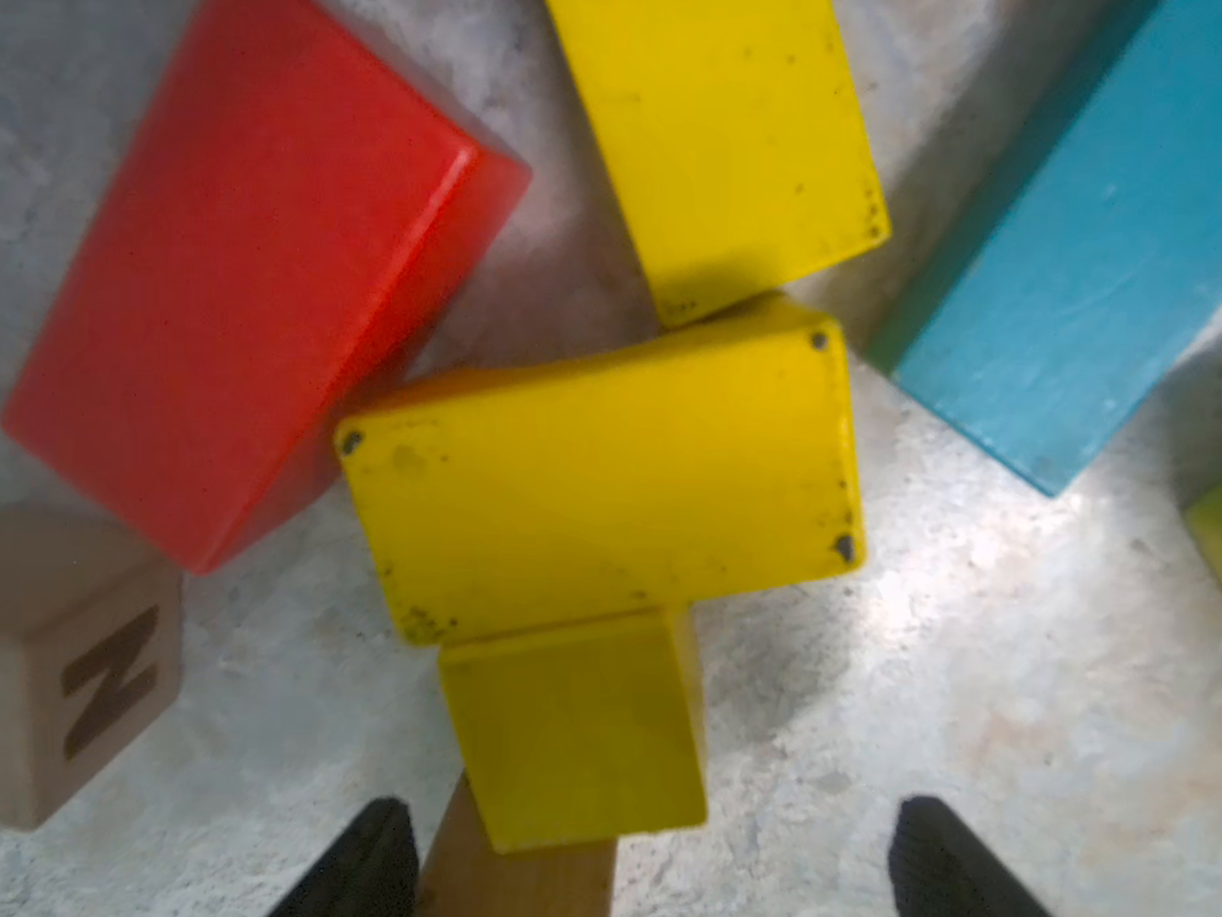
I'm about to grab the small yellow block @ [574, 701]. How wide is it, in millimeters? Roughly is fine. Just the number.
Answer: 31
